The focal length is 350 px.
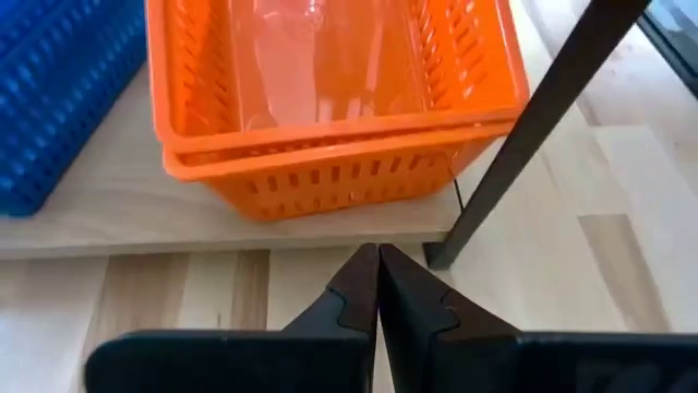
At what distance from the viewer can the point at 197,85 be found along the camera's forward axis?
14.5cm

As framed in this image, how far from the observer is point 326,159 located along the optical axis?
11.3 centimetres

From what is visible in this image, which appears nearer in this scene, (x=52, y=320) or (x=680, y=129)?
(x=52, y=320)

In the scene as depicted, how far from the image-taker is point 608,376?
36 millimetres

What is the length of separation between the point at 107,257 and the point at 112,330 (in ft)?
0.14

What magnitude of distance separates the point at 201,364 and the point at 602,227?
0.25 m

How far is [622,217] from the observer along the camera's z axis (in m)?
0.22

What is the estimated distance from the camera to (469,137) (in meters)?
0.12

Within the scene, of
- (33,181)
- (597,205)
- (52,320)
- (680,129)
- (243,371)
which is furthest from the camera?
(680,129)

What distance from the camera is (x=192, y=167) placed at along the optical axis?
0.11 m

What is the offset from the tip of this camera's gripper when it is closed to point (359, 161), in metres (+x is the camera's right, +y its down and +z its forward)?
(-0.007, -0.032, 0.010)

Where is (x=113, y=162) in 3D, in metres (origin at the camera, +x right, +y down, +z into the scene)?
(-0.119, -0.019, 0.175)

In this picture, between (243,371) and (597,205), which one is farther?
(597,205)

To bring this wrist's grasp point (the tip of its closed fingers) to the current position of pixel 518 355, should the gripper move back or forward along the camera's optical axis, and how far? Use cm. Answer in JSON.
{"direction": "back", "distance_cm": 7.4}

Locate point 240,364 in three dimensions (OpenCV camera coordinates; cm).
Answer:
(-1.1, 1.6, 3.4)

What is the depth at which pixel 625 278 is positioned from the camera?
19.8 centimetres

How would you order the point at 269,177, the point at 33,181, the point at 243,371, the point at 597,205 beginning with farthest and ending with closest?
the point at 597,205 > the point at 33,181 > the point at 269,177 > the point at 243,371

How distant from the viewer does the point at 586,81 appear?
0.08 metres

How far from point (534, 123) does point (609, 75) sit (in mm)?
259

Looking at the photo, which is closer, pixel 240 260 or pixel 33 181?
pixel 33 181

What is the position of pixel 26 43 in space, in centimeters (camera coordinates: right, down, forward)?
(-12.5, -6.0, 13.5)

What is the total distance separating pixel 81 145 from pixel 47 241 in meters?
0.05

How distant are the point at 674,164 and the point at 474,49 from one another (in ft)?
0.65

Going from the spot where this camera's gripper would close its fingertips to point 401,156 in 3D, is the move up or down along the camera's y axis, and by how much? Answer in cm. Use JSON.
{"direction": "up", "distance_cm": 3.4}

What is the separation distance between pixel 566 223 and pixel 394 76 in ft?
0.45

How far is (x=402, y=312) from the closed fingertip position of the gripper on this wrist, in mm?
36

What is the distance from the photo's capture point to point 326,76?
19.9cm
